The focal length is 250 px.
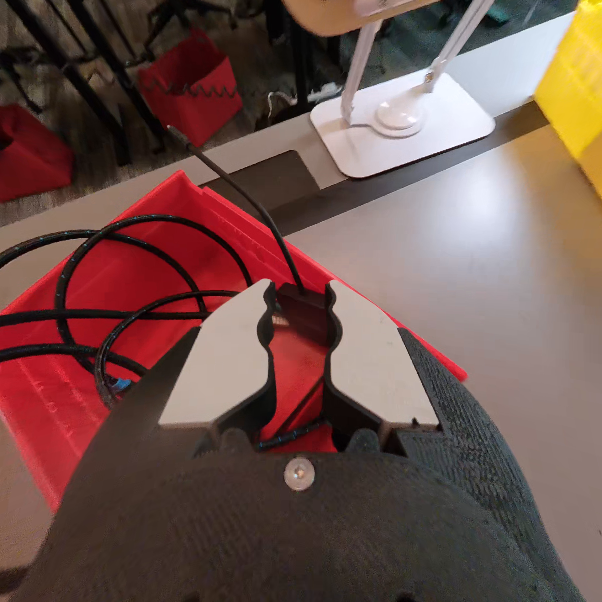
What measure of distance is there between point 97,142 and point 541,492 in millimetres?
2242

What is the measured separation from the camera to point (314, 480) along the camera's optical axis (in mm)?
49

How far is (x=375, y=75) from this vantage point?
151.5 cm

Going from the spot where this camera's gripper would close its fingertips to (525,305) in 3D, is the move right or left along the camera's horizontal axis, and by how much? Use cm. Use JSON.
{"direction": "right", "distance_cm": 23.4}

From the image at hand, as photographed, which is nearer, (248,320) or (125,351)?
(248,320)

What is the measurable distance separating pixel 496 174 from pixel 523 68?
0.229m

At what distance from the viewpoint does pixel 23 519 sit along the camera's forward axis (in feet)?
0.761

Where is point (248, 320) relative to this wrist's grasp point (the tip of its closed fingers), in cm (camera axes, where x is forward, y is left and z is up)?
(-4.7, 2.0, -1.7)

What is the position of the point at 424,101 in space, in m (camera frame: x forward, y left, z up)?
(0.374, -0.182, 0.295)

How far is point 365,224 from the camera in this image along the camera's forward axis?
31.6cm

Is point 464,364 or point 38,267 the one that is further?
point 38,267

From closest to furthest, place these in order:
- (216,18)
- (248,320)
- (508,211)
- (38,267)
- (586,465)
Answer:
(248,320) → (586,465) → (508,211) → (38,267) → (216,18)

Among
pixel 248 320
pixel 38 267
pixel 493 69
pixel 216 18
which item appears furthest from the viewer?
pixel 216 18

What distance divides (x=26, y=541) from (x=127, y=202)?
1.250 feet

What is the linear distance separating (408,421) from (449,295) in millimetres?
252

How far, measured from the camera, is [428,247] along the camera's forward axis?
29.7 cm

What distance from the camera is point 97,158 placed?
4.851 feet

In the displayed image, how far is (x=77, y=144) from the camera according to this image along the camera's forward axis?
1540 millimetres

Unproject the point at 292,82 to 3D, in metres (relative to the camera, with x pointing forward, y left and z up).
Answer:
(1.564, 0.055, 1.351)

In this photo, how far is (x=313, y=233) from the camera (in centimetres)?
31.8

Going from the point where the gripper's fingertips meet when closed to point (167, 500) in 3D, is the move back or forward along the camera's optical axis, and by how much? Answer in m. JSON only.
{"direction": "back", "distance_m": 0.098}

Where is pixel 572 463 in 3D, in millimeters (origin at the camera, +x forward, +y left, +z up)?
(212, -228, -137)

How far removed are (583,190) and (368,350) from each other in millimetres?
416

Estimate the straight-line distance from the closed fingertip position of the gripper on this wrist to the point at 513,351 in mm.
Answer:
240

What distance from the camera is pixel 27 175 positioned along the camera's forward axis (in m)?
1.303

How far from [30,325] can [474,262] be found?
1.407 feet

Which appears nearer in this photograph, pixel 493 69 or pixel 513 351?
pixel 513 351
